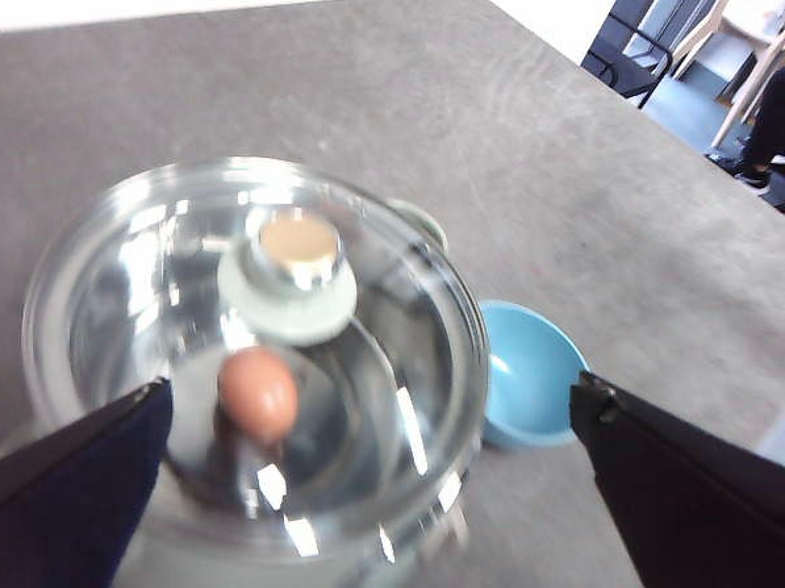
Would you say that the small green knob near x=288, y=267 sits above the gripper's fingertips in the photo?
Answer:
yes
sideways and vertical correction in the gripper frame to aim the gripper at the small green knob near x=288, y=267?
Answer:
left 0.039 meters, then down 0.021 meters
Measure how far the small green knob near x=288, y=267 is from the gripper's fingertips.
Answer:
0.148 meters
